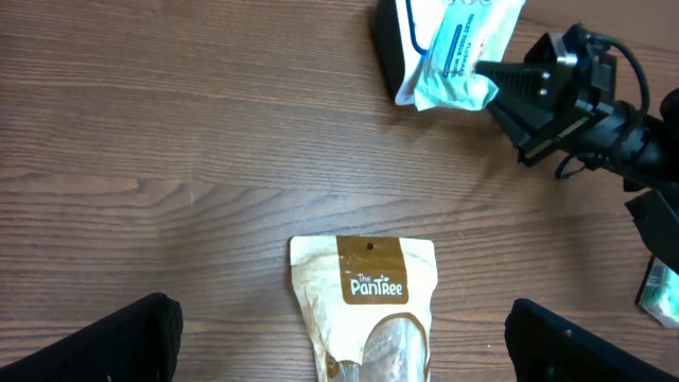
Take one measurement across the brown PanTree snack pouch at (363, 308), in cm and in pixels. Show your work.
Real size ~ 12.6 cm
Opposite edges: (301, 308), (429, 308)
Size in the image = 429 - 301 = 128 px
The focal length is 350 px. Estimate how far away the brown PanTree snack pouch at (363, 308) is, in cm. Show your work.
Distance = focal length * real size / size in the image = 350 * 12.6 / 128 = 34.5 cm
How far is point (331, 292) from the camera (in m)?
0.300
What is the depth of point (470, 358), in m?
0.358
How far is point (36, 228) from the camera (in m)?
0.286
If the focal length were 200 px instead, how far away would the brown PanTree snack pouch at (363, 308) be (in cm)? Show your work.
Distance = focal length * real size / size in the image = 200 * 12.6 / 128 = 19.7 cm
